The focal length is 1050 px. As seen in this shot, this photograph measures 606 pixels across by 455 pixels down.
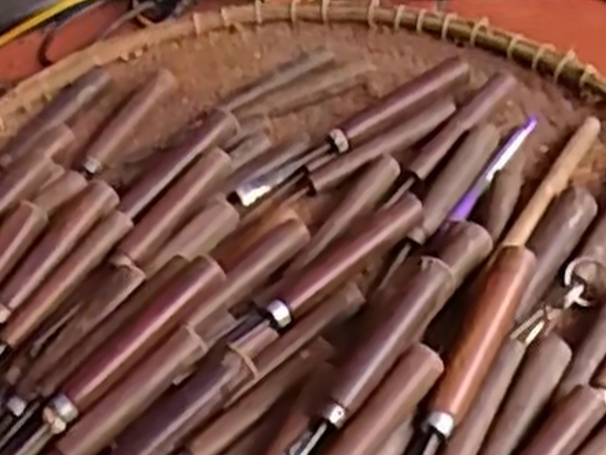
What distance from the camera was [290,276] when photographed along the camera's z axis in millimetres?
621

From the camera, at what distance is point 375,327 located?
54.7 cm

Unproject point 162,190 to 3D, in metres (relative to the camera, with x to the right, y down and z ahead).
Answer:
(-0.092, -0.024, 0.689)

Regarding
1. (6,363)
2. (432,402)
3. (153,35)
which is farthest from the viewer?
(153,35)

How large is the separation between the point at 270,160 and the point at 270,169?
0.41 inches

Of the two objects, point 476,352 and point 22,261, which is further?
point 22,261

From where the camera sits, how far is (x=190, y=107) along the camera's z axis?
793 mm

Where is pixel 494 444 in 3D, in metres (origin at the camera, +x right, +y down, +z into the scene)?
(0.097, 0.110, 0.532)

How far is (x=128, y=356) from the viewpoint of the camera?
0.566 m

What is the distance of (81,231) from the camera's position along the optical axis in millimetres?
654

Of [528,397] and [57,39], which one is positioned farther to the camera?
[57,39]

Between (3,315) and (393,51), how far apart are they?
349 millimetres

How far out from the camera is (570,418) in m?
0.524

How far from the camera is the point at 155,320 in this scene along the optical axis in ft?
1.896

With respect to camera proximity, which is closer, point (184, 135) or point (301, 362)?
point (301, 362)

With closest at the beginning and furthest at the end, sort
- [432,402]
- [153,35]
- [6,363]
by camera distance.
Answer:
[432,402] → [6,363] → [153,35]

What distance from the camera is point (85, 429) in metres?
0.549

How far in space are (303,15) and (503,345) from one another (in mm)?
365

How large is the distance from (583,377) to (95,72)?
438 millimetres

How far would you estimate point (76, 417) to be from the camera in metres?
0.553

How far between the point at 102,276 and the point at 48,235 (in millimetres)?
57

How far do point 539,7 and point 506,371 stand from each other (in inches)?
15.15

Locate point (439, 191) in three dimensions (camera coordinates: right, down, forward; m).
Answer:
(0.085, -0.022, 0.655)
